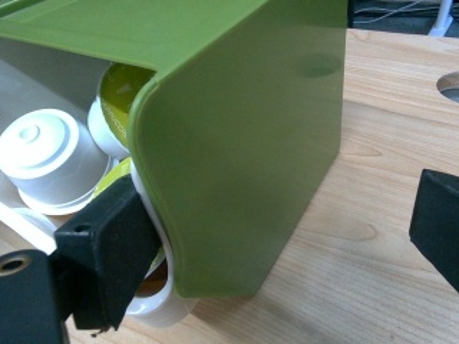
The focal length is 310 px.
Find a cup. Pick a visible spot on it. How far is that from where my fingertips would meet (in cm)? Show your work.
Where the fingertips would meet: pixel (280, 190), depth ≈ 11.2 cm
Cup: pixel (50, 159), depth ≈ 13.9 cm
Ahead = object depth - fingertip depth = 13.9 - 11.2 = 2.7 cm
Right of the fingertips ≈ -10.1 cm
Down from the fingertips ≈ -1.2 cm
Total distance = sqrt(ahead^2 + right^2 + down^2) = sqrt(2.7^2 + (-10.1)^2 + (-1.2)^2) = 10.5 cm
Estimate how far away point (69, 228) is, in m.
0.062
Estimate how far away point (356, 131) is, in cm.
23.8
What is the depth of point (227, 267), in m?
0.124
